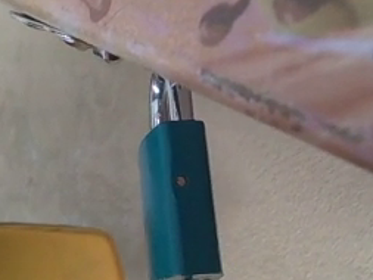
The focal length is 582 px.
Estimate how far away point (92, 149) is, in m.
0.248
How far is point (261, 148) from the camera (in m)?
0.163
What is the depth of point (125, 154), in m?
0.225
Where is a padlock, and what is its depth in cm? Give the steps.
Pixel: (180, 202)
Endpoints: (141, 183), (210, 176)
Apparent size = √((210 − 141)² + (183 − 176)²) = 69 px
Physical size ≈ 1.1 cm
Depth = focal length × physical size / apparent size = 582 × 1.1 / 69 = 9.3 cm
